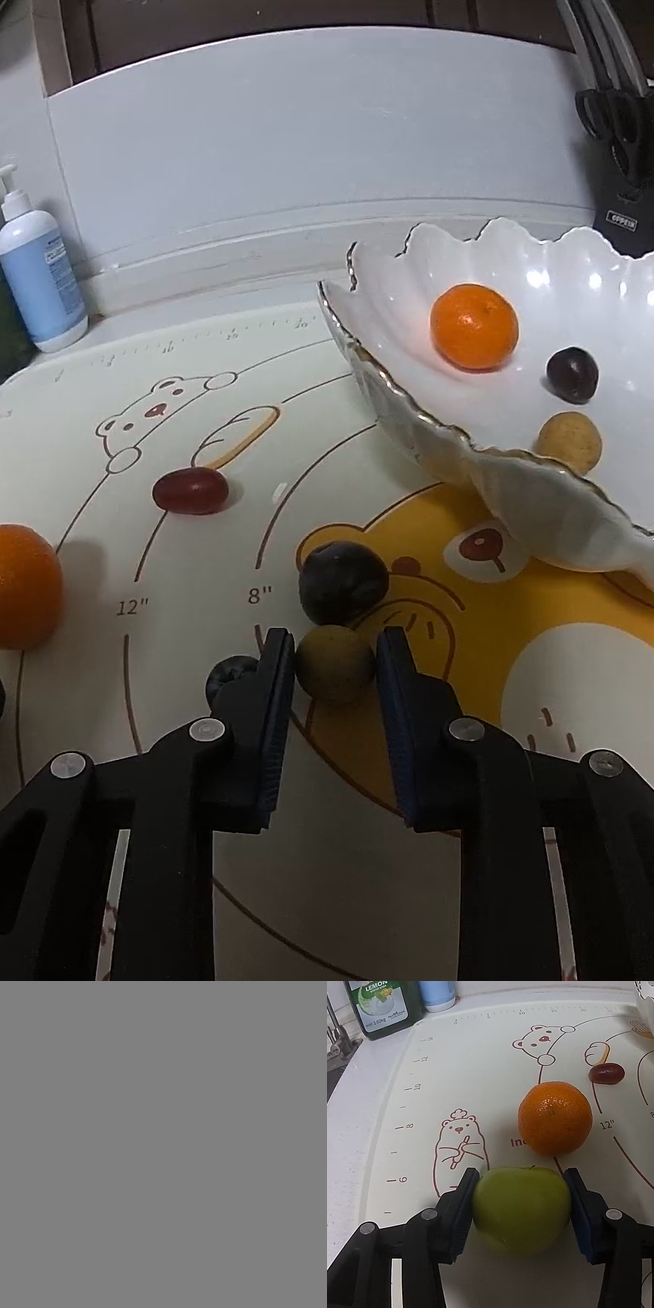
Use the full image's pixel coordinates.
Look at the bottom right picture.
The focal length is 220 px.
The big orange near column 555, row 1118 is roughly 47 mm across.
Between the green apple near column 519, row 1210 and the big orange near column 555, row 1118, the one more in the foreground is the green apple.
